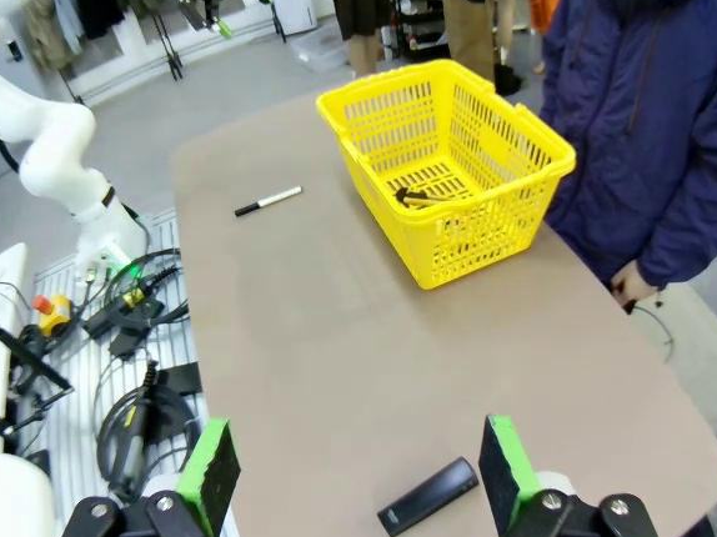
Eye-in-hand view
shallower of the spot at pixel (71, 349) and the spot at pixel (289, 426): The spot at pixel (289, 426)
farther target (the spot at pixel (387, 311), the spot at pixel (377, 134)): The spot at pixel (377, 134)
sensor-to-spot at pixel (510, 270) distance: 65.9 centimetres
